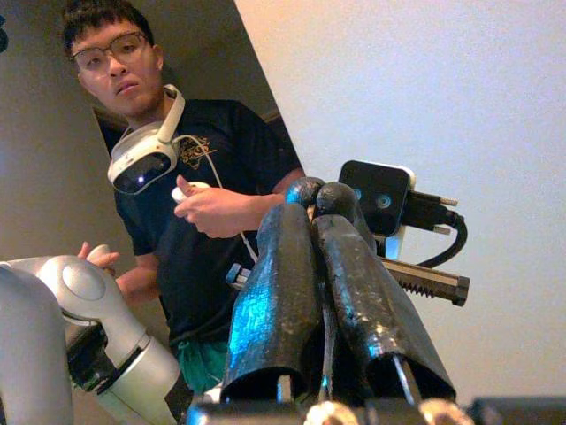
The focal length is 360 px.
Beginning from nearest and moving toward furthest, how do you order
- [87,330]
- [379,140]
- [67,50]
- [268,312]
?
[268,312]
[87,330]
[379,140]
[67,50]

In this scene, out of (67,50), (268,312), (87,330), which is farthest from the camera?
(67,50)

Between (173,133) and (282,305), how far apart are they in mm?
812

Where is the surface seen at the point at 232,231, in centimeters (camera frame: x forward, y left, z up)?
(61.7, 8.8, -4.1)

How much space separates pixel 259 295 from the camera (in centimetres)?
6.3

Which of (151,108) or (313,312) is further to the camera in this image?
(151,108)

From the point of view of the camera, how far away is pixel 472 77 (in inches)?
18.72

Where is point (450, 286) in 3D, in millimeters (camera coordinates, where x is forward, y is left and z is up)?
(148, -69, -33)

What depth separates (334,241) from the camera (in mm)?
77

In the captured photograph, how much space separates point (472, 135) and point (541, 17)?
0.15 metres

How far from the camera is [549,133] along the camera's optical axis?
447 mm

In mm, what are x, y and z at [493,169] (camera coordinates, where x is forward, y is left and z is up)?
(471, -275, 50)

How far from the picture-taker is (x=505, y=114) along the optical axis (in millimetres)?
463

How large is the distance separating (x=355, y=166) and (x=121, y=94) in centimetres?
72.3

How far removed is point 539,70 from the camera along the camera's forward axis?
0.44 m

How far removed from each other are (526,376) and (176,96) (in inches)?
32.35

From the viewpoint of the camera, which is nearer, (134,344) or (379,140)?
(134,344)

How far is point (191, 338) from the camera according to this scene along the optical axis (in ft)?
2.92

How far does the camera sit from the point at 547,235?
447 millimetres

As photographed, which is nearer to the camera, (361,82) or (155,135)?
(361,82)

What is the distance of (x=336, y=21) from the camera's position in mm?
559

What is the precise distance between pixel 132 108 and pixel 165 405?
0.67 m

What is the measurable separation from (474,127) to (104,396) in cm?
51.2
